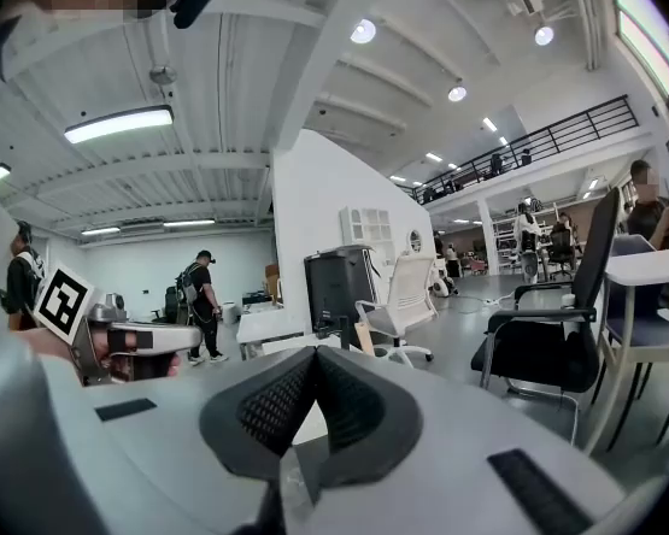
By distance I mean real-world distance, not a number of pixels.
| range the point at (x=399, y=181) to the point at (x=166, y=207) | 8.5m |
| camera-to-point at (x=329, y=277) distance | 1.7m |
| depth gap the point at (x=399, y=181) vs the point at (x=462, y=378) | 6.5m |
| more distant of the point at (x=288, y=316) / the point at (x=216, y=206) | the point at (x=216, y=206) |
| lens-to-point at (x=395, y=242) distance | 3.7m |
